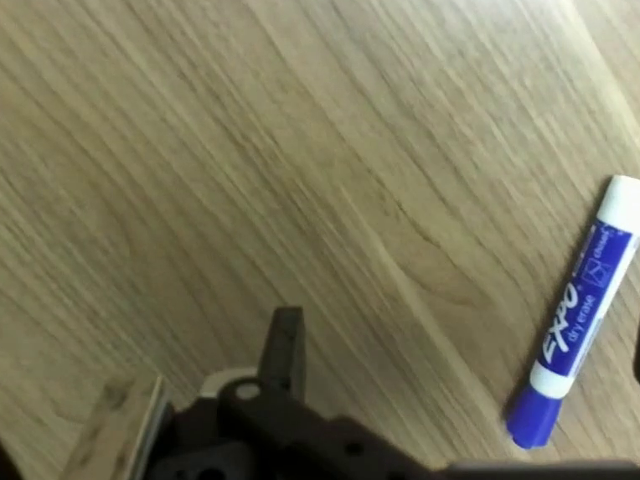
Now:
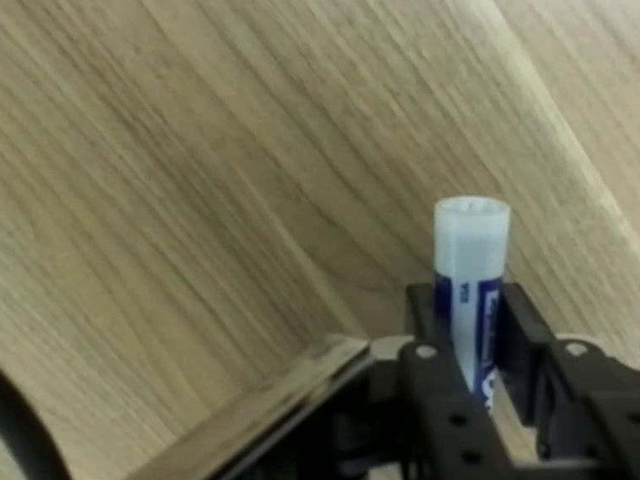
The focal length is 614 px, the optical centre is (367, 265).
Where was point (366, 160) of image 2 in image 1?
[465, 180]
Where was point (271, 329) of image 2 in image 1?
[360, 342]
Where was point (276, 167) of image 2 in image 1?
[379, 186]
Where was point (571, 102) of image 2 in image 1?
out of view
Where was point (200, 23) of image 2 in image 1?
[319, 53]
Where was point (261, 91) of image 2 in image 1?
[372, 116]
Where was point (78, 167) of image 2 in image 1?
[183, 186]
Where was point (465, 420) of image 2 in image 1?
on the gripper
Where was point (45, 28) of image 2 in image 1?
[166, 54]
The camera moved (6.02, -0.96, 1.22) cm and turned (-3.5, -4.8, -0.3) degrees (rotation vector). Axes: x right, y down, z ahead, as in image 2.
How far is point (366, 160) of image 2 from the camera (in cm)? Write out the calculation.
Match in image 1: (465, 180)
Lens distortion: small
Without the rotation = (465, 180) rotated by (3.5, 4.8, 0.3) degrees = (520, 140)
Disparity in x = 520 - 366 = 154 px
Pixels from centre = 520 - 367 = 153 px
Depth = (focal length · move right - pixels from centre · move ahead) / disparity = (614 · 6.02 - 153 · 1.22) / 154 = (3696.28 - 186.66) / 154 = 3509.62 / 154 = 22.8 cm
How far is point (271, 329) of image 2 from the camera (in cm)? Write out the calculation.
Match in image 1: (360, 342)
Lens distortion: small
Without the rotation = (360, 342) rotated by (3.5, 4.8, 0.3) degrees = (411, 304)
Disparity in x = 411 - 271 = 140 px
Pixels from centre = 411 - 367 = 44 px
Depth = (focal length · move right - pixels from centre · move ahead) / disparity = (614 · 6.02 - 44 · 1.22) / 140 = (3696.28 - 53.68) / 140 = 3642.6 / 140 = 26.0 cm
